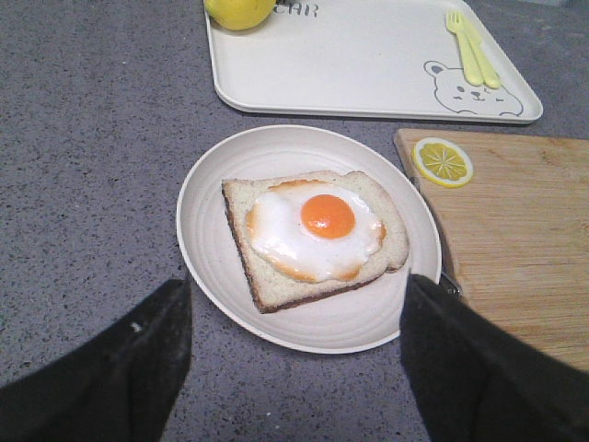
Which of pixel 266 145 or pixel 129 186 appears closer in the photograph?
pixel 129 186

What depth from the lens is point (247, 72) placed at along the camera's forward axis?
18.21 inches

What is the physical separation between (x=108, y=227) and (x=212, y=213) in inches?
2.88

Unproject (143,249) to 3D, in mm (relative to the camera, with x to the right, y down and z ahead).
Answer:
(-106, 34, 316)

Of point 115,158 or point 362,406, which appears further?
point 115,158

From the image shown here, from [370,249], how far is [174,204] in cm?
15.2

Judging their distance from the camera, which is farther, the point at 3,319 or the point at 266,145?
the point at 266,145

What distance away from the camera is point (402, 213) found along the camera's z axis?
0.37 m

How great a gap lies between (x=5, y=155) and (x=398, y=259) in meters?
0.30

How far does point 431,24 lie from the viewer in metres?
0.61

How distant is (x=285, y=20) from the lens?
538mm

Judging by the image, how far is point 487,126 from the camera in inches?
19.72

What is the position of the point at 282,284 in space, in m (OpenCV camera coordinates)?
(-0.009, 0.056, 0.304)

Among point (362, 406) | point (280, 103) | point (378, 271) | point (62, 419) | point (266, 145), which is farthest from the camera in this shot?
point (280, 103)

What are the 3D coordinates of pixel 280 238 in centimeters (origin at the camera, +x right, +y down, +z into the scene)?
(-1.1, 2.6, 31.7)

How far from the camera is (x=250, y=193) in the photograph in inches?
13.40

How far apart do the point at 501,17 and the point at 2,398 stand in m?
0.77

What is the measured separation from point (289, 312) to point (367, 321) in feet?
0.18

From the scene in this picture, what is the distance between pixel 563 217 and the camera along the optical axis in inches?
16.31

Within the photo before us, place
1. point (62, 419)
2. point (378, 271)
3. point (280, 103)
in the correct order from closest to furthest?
point (62, 419)
point (378, 271)
point (280, 103)

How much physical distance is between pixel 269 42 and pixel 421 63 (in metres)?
0.19

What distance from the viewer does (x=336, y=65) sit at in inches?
19.93

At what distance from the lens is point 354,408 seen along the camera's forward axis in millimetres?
282
